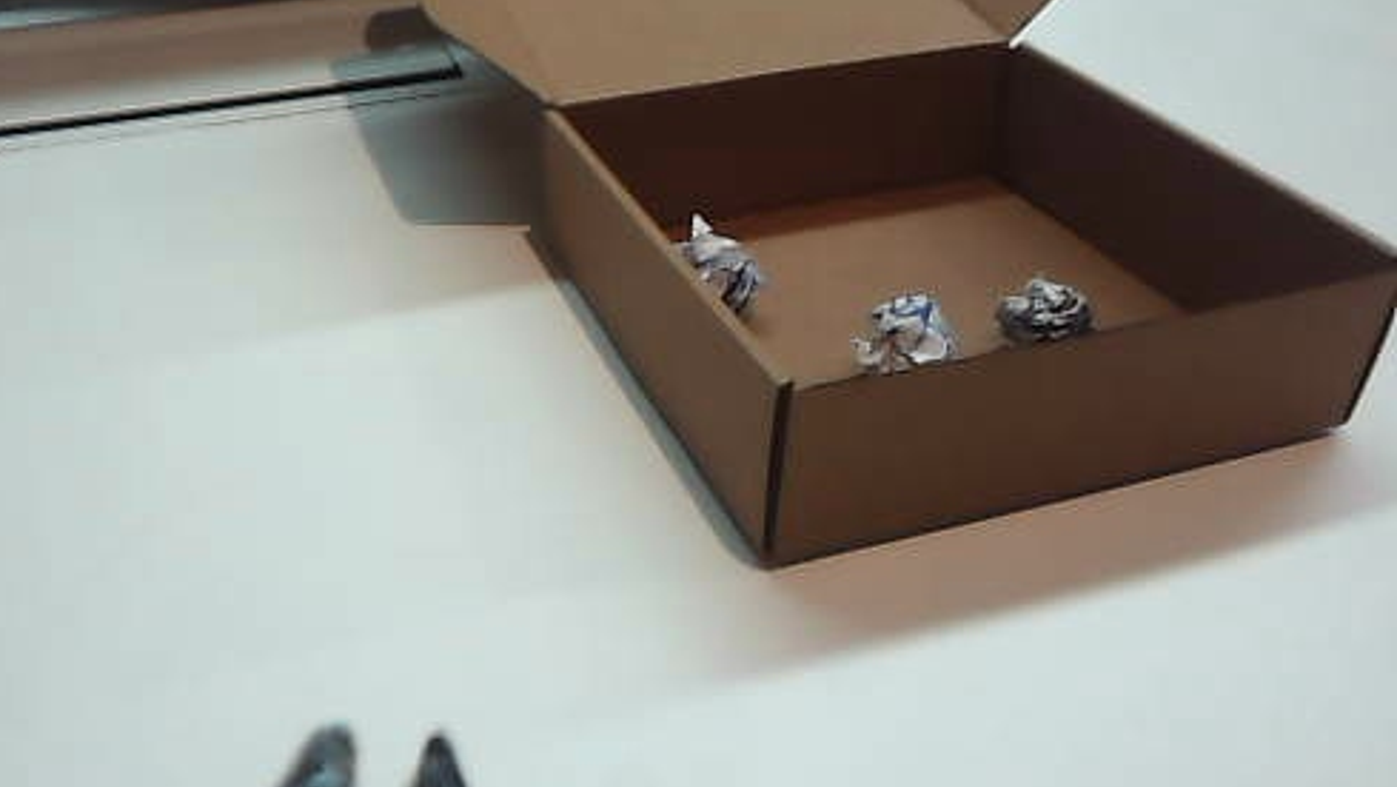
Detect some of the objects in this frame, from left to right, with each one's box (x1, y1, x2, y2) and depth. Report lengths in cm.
1. crumpled paper ball: [679, 214, 767, 314]; 44.4 cm
2. crumpled paper ball: [852, 291, 958, 374]; 40.5 cm
3. crumpled paper ball: [995, 277, 1095, 345]; 42.1 cm

